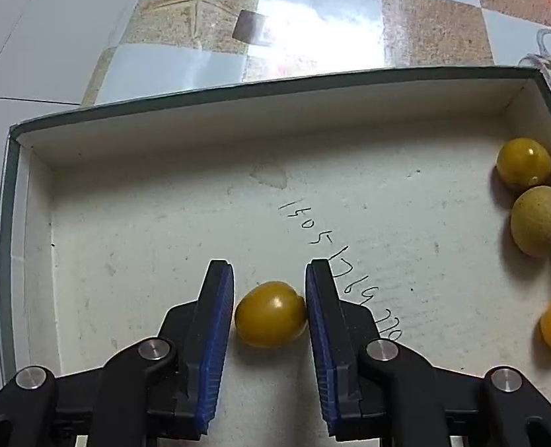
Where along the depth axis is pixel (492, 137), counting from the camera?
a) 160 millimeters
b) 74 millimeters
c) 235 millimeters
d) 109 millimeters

a

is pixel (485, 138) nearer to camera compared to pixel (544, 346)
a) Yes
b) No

b

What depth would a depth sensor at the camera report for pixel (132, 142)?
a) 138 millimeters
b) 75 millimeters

a

